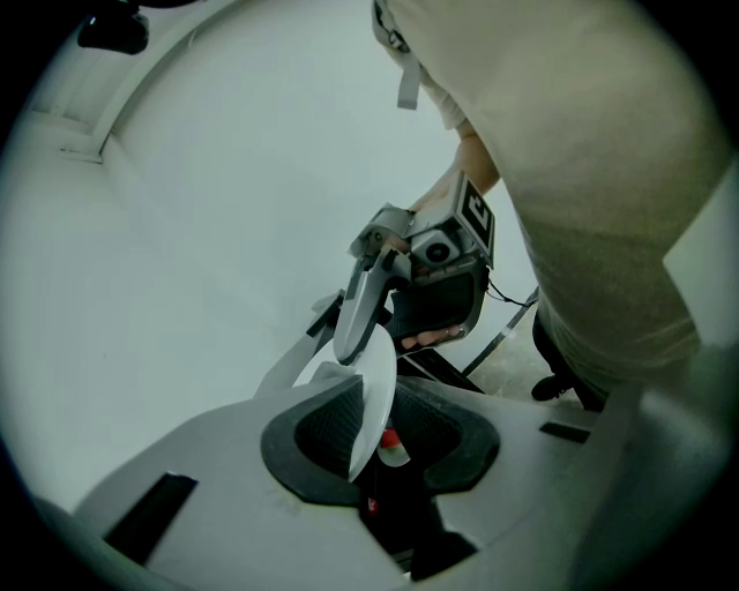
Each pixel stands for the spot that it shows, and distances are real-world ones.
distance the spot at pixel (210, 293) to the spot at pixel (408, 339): 78.9 cm
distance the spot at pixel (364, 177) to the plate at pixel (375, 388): 67.9 cm
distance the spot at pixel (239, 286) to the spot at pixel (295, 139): 60.5 cm
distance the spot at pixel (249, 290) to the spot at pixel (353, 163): 62.3 cm
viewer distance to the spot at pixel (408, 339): 13.3 cm
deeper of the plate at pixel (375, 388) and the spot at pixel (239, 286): the spot at pixel (239, 286)
